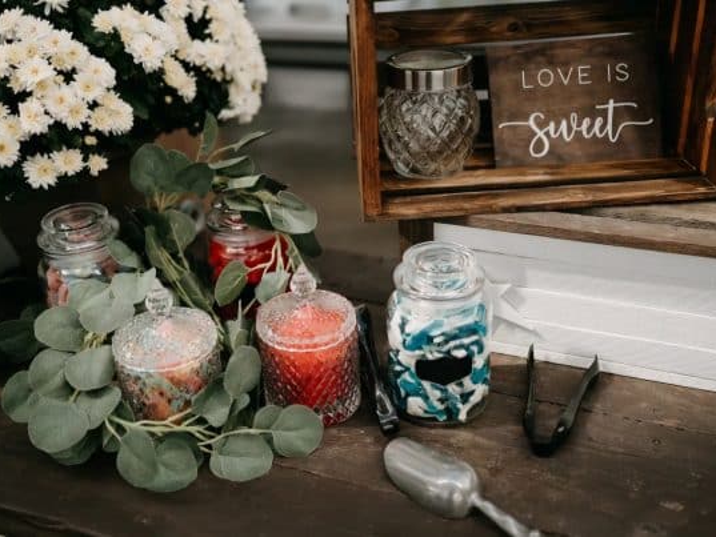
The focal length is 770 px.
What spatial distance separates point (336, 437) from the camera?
96 centimetres

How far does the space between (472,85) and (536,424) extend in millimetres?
479

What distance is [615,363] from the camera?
3.48 feet

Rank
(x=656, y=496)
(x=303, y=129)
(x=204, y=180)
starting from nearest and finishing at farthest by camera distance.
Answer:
(x=656, y=496)
(x=204, y=180)
(x=303, y=129)

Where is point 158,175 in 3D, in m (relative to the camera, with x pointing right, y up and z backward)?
(-0.26, 0.12, -1.00)

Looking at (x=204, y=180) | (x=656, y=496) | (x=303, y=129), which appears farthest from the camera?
(x=303, y=129)

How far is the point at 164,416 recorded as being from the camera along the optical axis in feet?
3.06

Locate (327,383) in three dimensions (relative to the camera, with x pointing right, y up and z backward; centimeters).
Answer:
(-4, -14, -95)

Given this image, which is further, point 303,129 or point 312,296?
point 303,129

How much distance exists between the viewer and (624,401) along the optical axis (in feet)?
3.30

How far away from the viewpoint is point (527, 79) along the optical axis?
3.54 feet

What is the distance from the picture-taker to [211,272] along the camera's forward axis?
1.17 metres

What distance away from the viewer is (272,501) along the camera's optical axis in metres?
0.86

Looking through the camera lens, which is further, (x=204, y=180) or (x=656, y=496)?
(x=204, y=180)

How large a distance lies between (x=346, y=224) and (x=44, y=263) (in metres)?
0.89

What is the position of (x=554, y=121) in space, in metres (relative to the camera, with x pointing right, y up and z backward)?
(0.27, 0.21, -1.08)

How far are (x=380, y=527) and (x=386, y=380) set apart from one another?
0.25m

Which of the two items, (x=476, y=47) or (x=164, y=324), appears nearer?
(x=164, y=324)

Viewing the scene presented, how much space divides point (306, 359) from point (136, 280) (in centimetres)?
24

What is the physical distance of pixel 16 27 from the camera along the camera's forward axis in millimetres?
1002

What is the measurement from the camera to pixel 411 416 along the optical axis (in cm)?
98

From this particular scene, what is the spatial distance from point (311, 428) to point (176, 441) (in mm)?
156

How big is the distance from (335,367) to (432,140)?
0.35 m
